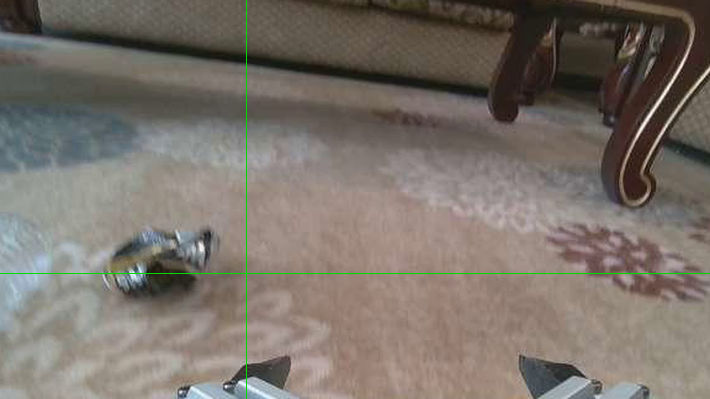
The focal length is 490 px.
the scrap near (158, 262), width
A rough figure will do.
The width of the scrap near (158, 262) is 9 centimeters.
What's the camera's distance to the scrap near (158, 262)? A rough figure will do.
Relative to the camera, the scrap near (158, 262) sits at a depth of 39 centimeters.
